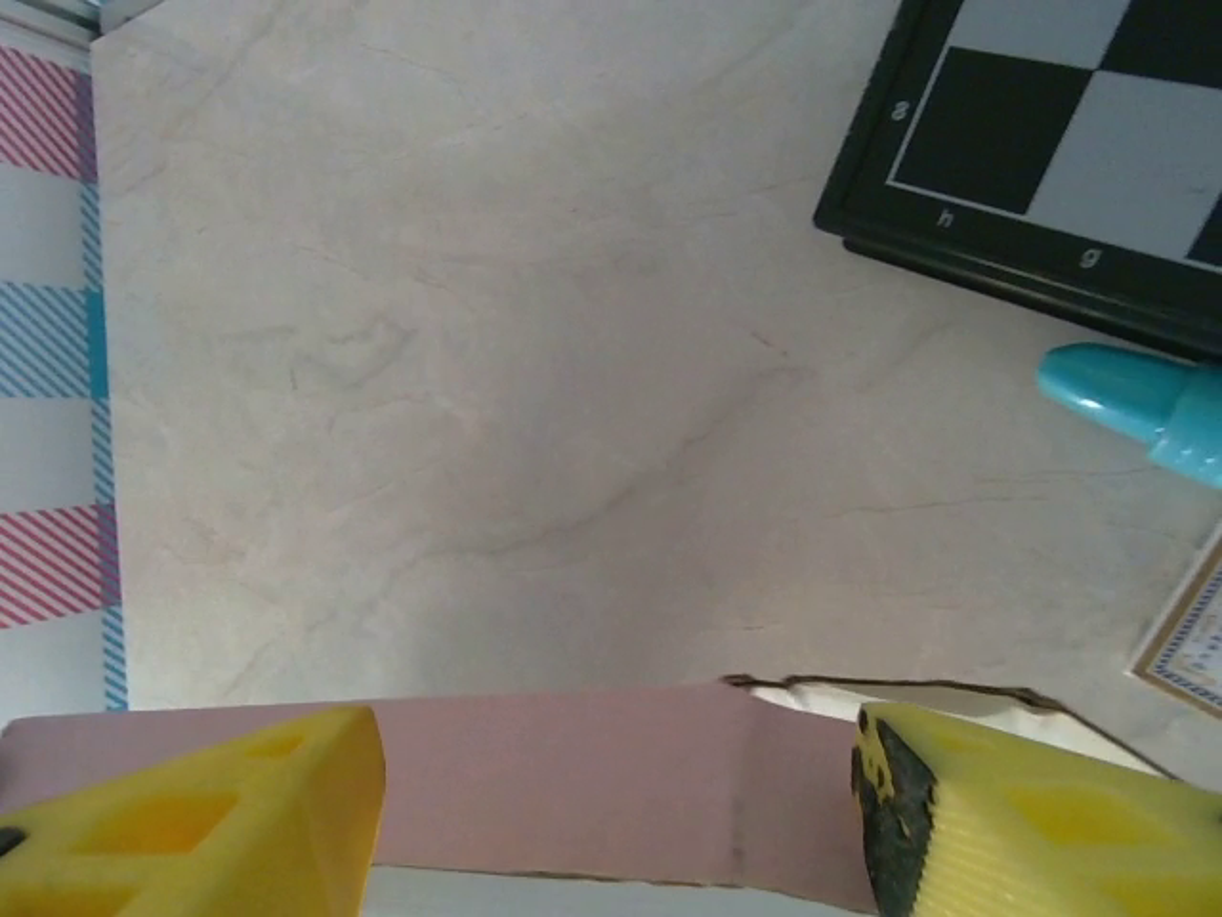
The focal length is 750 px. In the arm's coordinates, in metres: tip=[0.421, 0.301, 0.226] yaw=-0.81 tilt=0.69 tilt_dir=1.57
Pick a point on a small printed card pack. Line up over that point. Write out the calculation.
Small printed card pack: pixel (1194, 640)
Going straight down, the gripper lands at: (668, 709)
Gap right in the image: about 0.081 m
Gap up in the image: about -0.019 m, ignoring height (the point only appears above the landing spot because of the viewpoint)
Image right, in the arm's axes = (cos(yaw), sin(yaw)) = (cos(-0.81), sin(-0.81)) = (0.689, -0.724)
Image up, in the arm's axes = (-sin(yaw), cos(yaw)) = (0.724, 0.689)
Move = gap right * image right + gap up * image up = 0.081 * (0.689, -0.724) + (-0.019) * (0.724, 0.689) = (0.042, -0.072) m
Target = tip + move = (0.421, 0.301) + (0.042, -0.072) = (0.463, 0.229) m
Distance to move = sqrt(0.042^2 + (-0.072)^2) = 0.083 m
Lined up before moving (within 0.02 m)? 0.083 >= 0.02, so no
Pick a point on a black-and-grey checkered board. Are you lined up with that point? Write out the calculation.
Black-and-grey checkered board: pixel (1051, 153)
Going straight down, the gripper lands at: (668, 709)
Gap right in the image: about 0.047 m
Gap up in the image: about 0.119 m
Image right, in the arm's axes = (cos(yaw), sin(yaw)) = (cos(-0.81), sin(-0.81)) = (0.689, -0.724)
Image up, in the arm's axes = (-sin(yaw), cos(yaw)) = (0.724, 0.689)
Move = gap right * image right + gap up * image up = 0.047 * (0.689, -0.724) + 0.119 * (0.724, 0.689) = (0.119, 0.048) m
Target = tip + move = (0.421, 0.301) + (0.119, 0.048) = (0.540, 0.349) m
Distance to move = sqrt(0.119^2 + 0.048^2) = 0.128 m
Lined up (within 0.02 m)? 0.128 >= 0.02, so no
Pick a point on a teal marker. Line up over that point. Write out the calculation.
Teal marker: pixel (1137, 402)
Going straight down, the gripper lands at: (668, 709)
Gap right in the image: about 0.067 m
Gap up in the image: about 0.050 m
Image right, in the arm's axes = (cos(yaw), sin(yaw)) = (cos(-0.81), sin(-0.81)) = (0.689, -0.724)
Image up, in the arm's axes = (-sin(yaw), cos(yaw)) = (0.724, 0.689)
Move = gap right * image right + gap up * image up = 0.067 * (0.689, -0.724) + 0.050 * (0.724, 0.689) = (0.082, -0.014) m
Target = tip + move = (0.421, 0.301) + (0.082, -0.014) = (0.503, 0.287) m
Distance to move = sqrt(0.082^2 + (-0.014)^2) = 0.083 m
Lined up before moving (within 0.02 m)? 0.083 >= 0.02, so no
